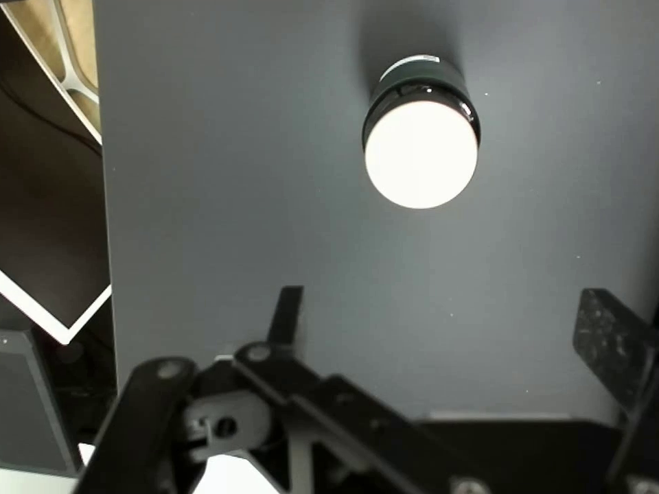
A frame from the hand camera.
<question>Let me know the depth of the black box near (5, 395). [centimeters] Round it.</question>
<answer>108 cm</answer>
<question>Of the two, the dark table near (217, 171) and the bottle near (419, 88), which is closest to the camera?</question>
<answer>the bottle</answer>
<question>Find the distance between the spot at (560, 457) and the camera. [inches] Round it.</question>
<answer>3 in</answer>
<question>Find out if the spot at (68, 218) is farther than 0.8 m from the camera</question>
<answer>yes</answer>
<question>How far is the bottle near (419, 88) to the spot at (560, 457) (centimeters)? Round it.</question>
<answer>20 cm</answer>
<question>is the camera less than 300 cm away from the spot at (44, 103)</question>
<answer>yes</answer>
